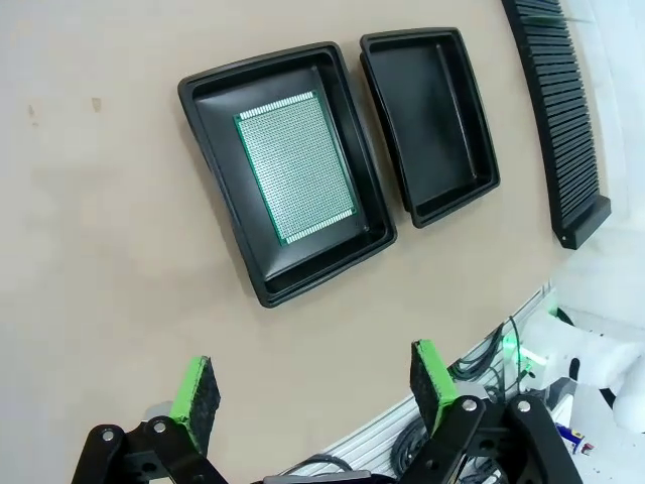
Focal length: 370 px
Which has more distance from the camera: the green BCB located at <294, 166> or the long black ribbed rack located at <559, 112>?
1: the long black ribbed rack
2: the green BCB
1: the long black ribbed rack
What's the depth of the spot at pixel <377, 83> in this frame?
1: 52 cm
2: 91 cm
3: 29 cm
3: 29 cm
i need the depth for the spot at pixel <529, 375>
1: 71 cm
2: 37 cm
1: 71 cm
From where this photo was taken, how far away is the spot at pixel <519, 372>?
1: 70 cm
2: 45 cm
1: 70 cm
At what distance from the camera does the spot at pixel <488, 371> appear?
1: 70 cm
2: 103 cm
1: 70 cm
In this image, is the spot at pixel <557, 435> over 3 cm away from the camera?
1: Yes
2: No
1: Yes
